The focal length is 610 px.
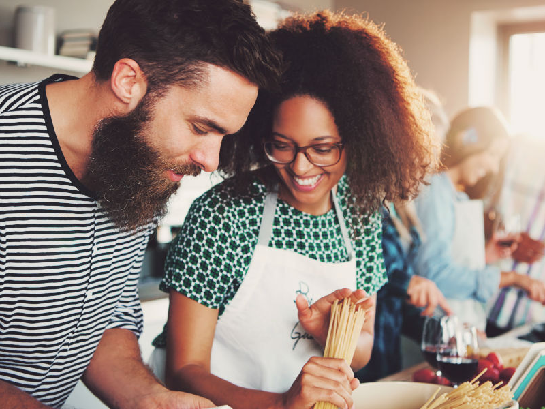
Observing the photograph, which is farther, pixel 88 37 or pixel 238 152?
pixel 88 37

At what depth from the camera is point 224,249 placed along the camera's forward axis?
136 cm

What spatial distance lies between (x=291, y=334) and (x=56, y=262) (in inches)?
21.7

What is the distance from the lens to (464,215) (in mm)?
2420

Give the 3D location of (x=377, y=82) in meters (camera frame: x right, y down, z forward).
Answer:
(0.25, -0.29, 1.44)

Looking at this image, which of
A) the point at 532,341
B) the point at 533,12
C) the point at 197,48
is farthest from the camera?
the point at 533,12

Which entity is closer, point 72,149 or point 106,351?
point 72,149

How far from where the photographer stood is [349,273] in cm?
150

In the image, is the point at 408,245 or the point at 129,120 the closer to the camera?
the point at 129,120

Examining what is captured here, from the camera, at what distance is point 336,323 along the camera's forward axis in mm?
1151

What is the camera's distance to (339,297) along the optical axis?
1210 mm

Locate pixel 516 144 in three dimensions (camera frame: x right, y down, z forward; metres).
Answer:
(1.29, -0.32, 3.20)

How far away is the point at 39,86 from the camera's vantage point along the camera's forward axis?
1.10 m

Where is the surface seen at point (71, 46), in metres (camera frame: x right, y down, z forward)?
(-0.94, -0.74, 2.87)

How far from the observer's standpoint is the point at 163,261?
3.24 meters

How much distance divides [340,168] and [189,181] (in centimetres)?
213

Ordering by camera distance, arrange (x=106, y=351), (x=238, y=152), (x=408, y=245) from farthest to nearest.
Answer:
1. (x=408, y=245)
2. (x=238, y=152)
3. (x=106, y=351)

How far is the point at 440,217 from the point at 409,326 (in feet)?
1.60

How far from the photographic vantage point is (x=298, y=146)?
1357 mm

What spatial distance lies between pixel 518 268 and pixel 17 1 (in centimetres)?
275

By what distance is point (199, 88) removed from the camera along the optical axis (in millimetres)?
1077

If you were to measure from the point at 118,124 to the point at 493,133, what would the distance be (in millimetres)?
1878

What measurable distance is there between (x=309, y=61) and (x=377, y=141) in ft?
0.81
